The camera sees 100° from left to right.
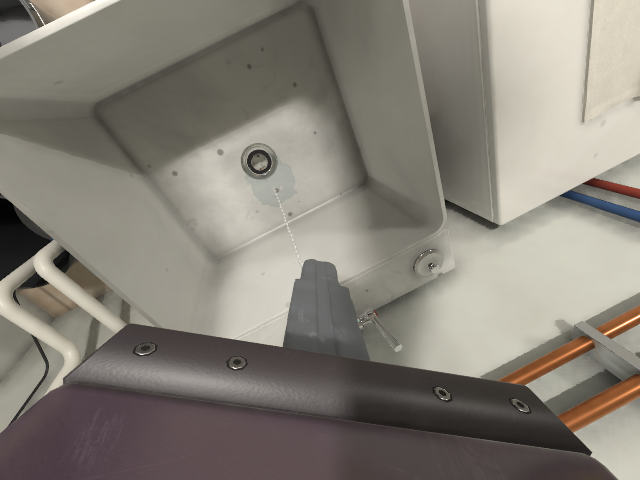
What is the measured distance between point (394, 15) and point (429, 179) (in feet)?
0.827

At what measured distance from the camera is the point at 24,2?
2.165ft

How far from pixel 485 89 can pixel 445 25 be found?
132mm

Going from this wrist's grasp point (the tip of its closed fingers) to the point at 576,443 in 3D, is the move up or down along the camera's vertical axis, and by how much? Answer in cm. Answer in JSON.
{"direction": "down", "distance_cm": 2.0}

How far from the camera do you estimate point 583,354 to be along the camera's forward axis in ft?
1.256

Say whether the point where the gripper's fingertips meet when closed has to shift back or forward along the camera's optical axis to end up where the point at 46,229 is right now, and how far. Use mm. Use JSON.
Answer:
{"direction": "forward", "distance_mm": 174}

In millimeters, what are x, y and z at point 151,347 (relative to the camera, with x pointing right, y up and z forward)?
(-39, -25, 62)

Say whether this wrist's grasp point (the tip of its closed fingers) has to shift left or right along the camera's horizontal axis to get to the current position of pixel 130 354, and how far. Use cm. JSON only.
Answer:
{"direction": "left", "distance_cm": 3.9}

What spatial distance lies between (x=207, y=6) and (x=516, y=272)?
0.686 meters

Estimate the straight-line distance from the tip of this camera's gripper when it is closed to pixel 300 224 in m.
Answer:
0.573

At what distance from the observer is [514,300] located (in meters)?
0.483

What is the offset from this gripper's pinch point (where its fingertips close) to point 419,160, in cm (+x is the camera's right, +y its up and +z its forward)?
(18.3, 17.0, 30.8)

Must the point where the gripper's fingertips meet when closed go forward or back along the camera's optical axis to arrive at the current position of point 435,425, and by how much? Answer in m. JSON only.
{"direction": "back", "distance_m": 0.127}

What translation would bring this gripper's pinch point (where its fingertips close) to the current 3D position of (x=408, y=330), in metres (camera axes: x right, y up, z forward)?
(0.172, -0.149, 0.335)

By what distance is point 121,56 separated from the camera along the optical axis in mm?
407

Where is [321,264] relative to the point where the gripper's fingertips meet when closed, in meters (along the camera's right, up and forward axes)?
(0.003, 0.009, -0.010)

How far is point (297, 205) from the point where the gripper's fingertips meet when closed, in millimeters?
594

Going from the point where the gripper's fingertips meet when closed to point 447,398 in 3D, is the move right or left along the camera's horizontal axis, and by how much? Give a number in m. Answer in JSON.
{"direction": "right", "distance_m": 0.033}

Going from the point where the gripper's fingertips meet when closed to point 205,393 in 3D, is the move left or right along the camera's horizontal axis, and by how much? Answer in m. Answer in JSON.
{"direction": "left", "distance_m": 0.021}

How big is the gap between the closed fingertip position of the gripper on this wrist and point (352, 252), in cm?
40.0
